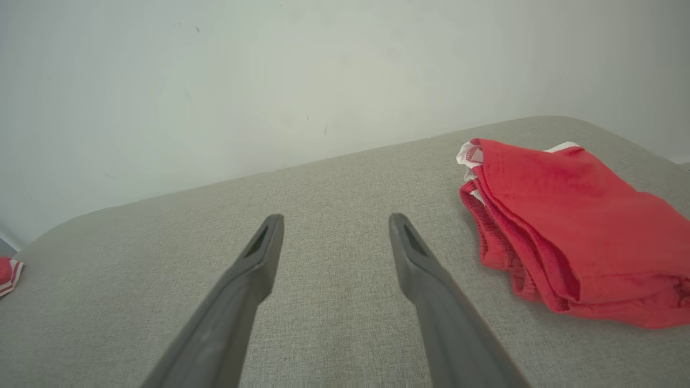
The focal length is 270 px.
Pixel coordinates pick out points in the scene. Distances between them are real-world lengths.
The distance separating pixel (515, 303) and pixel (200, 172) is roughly 66.4 cm.
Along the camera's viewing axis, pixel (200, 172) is 63.7 cm out.
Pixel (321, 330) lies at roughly 19.8 cm from the camera.
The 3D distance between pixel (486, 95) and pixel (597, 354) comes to 51.1 cm.
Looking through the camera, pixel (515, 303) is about 18.6 cm away.
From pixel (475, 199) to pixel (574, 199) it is 7.8 cm.
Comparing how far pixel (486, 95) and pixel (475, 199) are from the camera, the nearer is pixel (475, 199).
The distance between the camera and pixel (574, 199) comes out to 21.2 cm.
